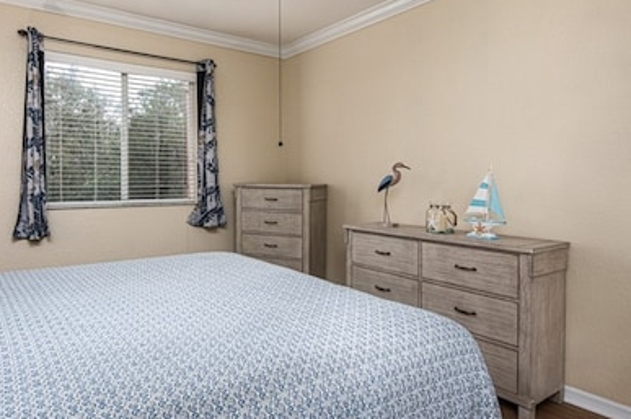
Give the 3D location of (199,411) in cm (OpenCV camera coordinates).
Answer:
(-29, 48, 110)

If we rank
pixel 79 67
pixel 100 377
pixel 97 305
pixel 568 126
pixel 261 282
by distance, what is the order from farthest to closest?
pixel 79 67
pixel 568 126
pixel 261 282
pixel 97 305
pixel 100 377

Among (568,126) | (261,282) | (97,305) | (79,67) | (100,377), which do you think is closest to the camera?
(100,377)

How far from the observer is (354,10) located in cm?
364

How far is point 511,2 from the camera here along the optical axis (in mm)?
2806

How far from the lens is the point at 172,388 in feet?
3.67

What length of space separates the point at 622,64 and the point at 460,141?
0.98m

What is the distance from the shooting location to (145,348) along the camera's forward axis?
129cm

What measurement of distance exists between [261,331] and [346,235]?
1999 mm

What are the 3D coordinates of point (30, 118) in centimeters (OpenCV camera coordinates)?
(-210, -67, 299)

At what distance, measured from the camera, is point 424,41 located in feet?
10.9

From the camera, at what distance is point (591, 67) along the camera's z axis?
252 cm

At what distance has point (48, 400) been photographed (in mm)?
999

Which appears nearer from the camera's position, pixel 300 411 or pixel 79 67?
pixel 300 411

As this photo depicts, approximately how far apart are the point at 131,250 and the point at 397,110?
8.17 feet

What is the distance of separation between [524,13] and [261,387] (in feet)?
8.77

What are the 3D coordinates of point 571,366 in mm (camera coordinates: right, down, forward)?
(1377, 836, 2709)

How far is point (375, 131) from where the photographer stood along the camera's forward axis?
377 cm

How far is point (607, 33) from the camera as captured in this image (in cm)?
246

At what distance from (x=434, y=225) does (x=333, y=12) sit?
1.99 m

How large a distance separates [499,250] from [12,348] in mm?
2239

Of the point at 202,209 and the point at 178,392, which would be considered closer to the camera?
the point at 178,392

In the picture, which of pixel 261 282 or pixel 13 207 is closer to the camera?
pixel 261 282
